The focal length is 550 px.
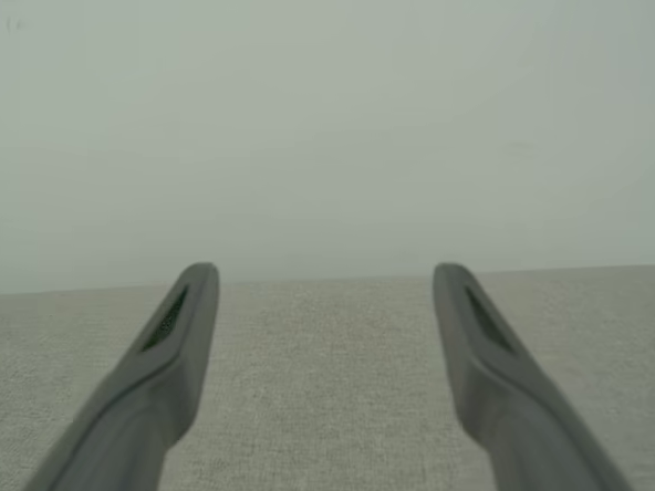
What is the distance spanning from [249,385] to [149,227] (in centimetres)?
38.3

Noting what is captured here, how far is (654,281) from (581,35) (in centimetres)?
26.7

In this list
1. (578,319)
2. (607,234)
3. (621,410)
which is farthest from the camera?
(607,234)

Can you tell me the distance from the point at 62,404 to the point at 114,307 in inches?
5.42

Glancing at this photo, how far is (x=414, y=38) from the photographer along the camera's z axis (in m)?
0.564

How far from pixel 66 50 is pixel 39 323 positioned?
0.321 m

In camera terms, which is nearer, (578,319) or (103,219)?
(578,319)

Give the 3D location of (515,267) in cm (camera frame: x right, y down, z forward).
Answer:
(22.6, 2.6, 65.3)

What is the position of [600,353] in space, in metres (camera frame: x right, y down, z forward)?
(0.176, 0.070, 0.348)

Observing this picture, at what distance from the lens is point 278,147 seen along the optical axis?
2.020 feet

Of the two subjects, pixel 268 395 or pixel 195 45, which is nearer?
pixel 268 395

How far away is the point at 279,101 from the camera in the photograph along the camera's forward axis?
59.6 centimetres

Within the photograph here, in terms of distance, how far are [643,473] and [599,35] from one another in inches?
17.96

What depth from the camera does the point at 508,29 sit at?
0.555 m

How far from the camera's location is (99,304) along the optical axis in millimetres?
480

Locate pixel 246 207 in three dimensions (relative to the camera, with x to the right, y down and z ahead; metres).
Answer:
(-0.098, -0.046, 0.645)

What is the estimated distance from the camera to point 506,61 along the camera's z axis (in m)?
0.567

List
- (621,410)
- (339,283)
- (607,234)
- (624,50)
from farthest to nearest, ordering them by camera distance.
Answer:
(607,234)
(624,50)
(339,283)
(621,410)

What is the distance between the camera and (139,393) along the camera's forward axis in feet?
0.255

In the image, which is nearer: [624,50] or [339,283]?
[339,283]

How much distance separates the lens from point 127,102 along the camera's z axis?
1.990 ft

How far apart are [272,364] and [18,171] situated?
477 mm

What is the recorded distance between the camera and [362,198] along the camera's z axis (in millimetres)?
632
